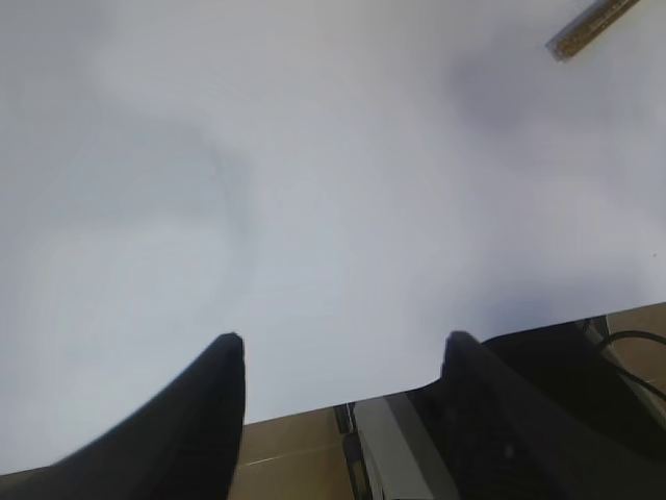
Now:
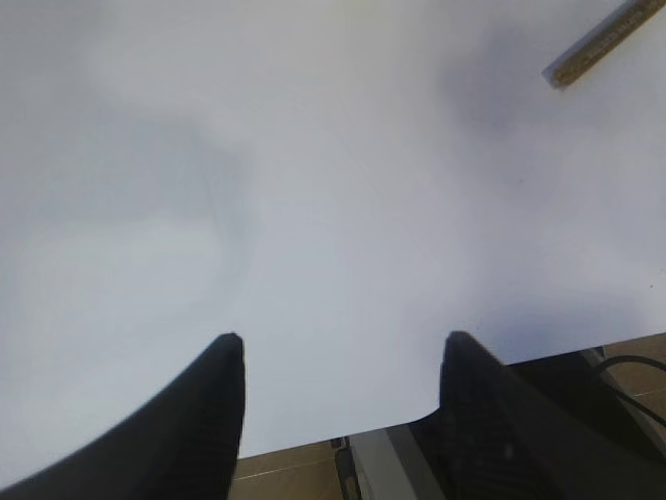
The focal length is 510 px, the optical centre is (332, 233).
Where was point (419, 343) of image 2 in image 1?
[424, 313]
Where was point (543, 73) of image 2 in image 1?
[547, 45]
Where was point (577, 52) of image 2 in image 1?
[580, 24]
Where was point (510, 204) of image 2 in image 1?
[513, 176]
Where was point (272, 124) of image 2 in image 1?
[278, 97]
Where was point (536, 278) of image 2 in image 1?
[539, 249]
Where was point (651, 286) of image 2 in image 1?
[653, 257]
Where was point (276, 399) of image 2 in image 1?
[284, 367]
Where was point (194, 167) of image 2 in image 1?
[201, 140]
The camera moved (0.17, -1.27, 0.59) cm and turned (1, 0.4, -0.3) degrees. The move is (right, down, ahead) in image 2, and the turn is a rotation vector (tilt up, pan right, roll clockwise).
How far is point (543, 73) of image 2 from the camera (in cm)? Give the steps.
Match in image 1: (547, 45)
Lens distortion: small
With the camera's turn undone = (547, 45) rotated by (-1, -0.4, 0.3) degrees = (542, 57)
Parallax in y = 57 - 73 = -16 px
Pixels from centre = 57 - 233 = -176 px
Depth = (focal length × move down - pixels from centre × move ahead) / parallax = (510 × (-1.27) - (-176) × 0.59) / (-16) = (-647.7 - (-103.84)) / (-16) = -543.86 / (-16) = 34.0 cm
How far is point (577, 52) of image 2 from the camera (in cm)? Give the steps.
Match in image 1: (580, 24)
Lens distortion: small
With the camera's turn undone = (580, 24) rotated by (-1, -0.4, 0.3) degrees = (575, 36)
Parallax in y = 36 - 52 = -16 px
Pixels from centre = 36 - 233 = -197 px
Depth = (focal length × move down - pixels from centre × move ahead) / parallax = (510 × (-1.27) - (-197) × 0.59) / (-16) = (-647.7 - (-116.23)) / (-16) = -531.47 / (-16) = 33.2 cm
